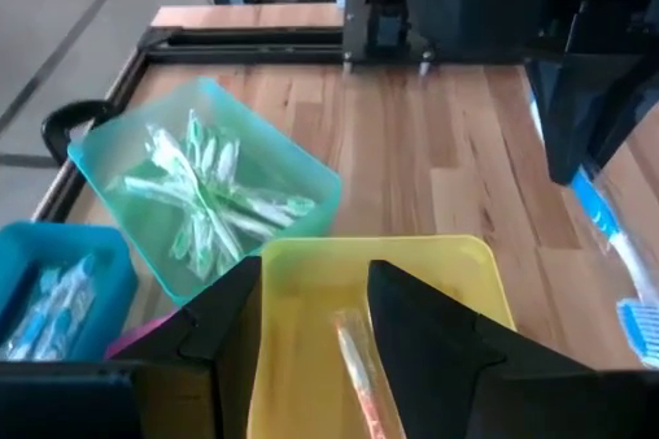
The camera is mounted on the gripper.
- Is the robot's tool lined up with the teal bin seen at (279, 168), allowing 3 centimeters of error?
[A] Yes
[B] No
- B
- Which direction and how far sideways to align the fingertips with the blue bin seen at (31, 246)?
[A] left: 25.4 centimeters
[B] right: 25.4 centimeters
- A
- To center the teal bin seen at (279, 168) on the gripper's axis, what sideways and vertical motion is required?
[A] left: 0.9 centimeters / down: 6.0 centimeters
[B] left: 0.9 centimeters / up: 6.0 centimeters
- A
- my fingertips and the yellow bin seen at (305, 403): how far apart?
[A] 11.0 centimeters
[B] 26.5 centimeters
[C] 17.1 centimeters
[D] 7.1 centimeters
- B
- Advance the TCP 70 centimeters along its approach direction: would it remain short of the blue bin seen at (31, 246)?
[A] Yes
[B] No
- B
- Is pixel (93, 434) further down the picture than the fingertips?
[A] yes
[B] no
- A
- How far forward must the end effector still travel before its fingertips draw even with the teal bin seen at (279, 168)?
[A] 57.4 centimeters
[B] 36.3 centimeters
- B
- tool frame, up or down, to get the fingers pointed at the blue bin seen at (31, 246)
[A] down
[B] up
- A
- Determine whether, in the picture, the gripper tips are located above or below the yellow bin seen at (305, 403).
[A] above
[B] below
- A
